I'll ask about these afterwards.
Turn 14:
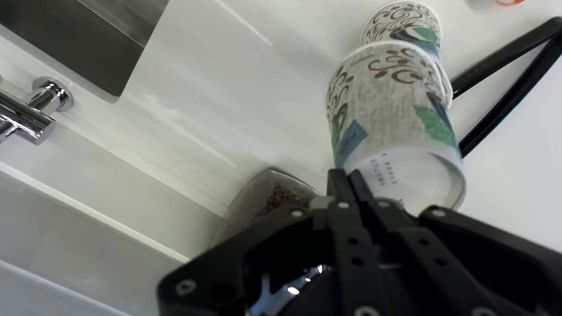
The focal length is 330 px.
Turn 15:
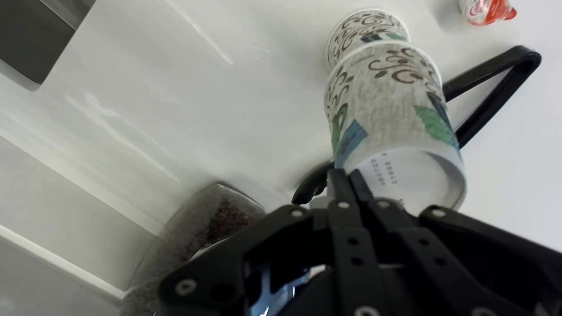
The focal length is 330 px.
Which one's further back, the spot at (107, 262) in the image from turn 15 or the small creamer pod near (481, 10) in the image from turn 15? The spot at (107, 262) in the image from turn 15.
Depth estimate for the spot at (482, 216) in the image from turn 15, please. 45.5 centimetres.
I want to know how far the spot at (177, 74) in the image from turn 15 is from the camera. 36.8 centimetres.
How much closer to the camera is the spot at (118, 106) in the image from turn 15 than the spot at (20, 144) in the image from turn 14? 6.5 centimetres.
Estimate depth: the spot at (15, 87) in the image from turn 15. 39.4 centimetres.
